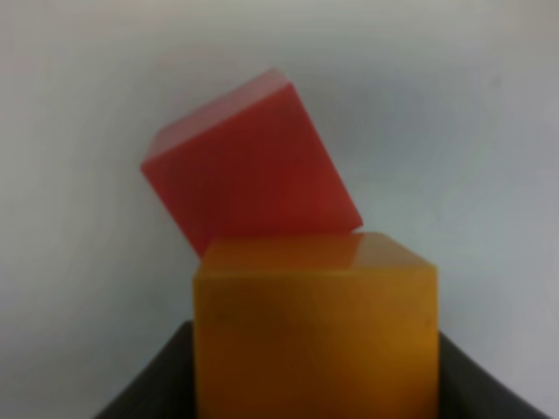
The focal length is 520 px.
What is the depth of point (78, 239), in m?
0.163
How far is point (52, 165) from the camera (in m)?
0.155
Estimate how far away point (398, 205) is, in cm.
17.6
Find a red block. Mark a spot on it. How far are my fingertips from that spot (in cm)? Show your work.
Where the fingertips would meet: at (298, 348), depth ~ 12.0 cm
Red block: at (243, 168), depth ~ 12.7 cm
Forward = object depth - fingertip depth = 12.7 - 12.0 = 0.7 cm
Right of the fingertips ~ -1.3 cm
Down from the fingertips ~ -4.2 cm
Straight-line distance = sqrt(forward**2 + right**2 + down**2) = sqrt(0.7**2 + (-1.3)**2 + (-4.2)**2) = 4.5 cm
